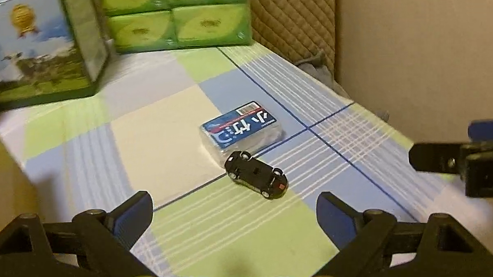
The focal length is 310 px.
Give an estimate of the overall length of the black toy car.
7.0 centimetres
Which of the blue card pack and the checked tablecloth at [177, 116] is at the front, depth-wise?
the blue card pack
